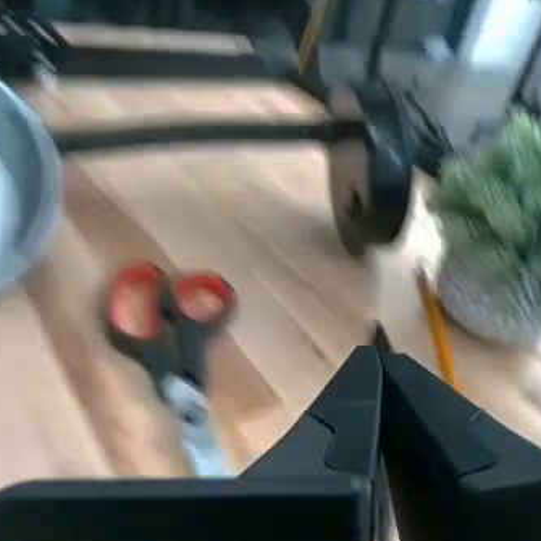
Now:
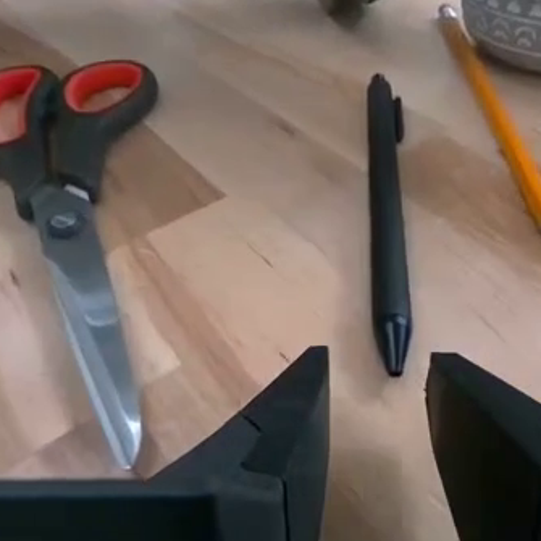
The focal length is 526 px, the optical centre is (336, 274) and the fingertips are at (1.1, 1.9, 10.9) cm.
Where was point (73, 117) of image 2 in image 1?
[187, 322]
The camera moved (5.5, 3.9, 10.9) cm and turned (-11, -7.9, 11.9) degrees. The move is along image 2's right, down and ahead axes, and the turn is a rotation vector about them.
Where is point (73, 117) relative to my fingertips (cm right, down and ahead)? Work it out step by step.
In image 1: (187, 322)
Lens distortion: small
With the camera's turn undone = (187, 322) rotated by (11, 7.9, -11.9) degrees = (265, 243)
Disparity in x = 265 - 73 = 192 px
Pixels from centre = 265 - 336 = -71 px
Depth = (focal length * move right - pixels from centre * move ahead) / disparity = (526 * 5.5 - (-71) * 10.9) / 192 = (2893 - (-773.9)) / 192 = 3666.9 / 192 = 19.1 cm
Right of the camera ≈ -9.7 cm
Down from the camera ≈ -5.8 cm
From the fingertips = (right, down, depth) - fingertips = (-9.7, -5.8, 19.1) - (1.1, 1.9, 10.9) = (-10.8, -7.7, 8.2) cm
Would closing now pinch that exact spot? no
